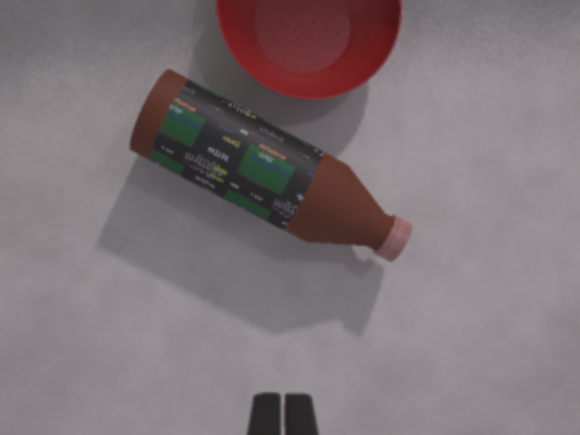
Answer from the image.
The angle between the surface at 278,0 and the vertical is 90 degrees.
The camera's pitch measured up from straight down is 9 degrees.
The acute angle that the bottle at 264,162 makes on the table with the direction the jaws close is 27 degrees.
